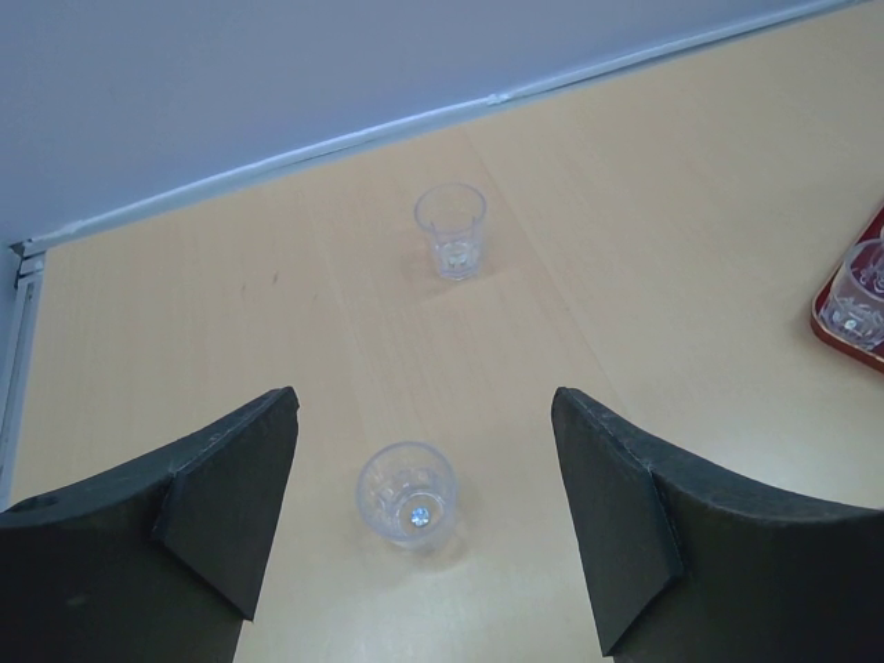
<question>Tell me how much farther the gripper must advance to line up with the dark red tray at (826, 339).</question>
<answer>190 millimetres.</answer>
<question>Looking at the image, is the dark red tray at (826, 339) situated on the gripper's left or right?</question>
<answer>Right.</answer>
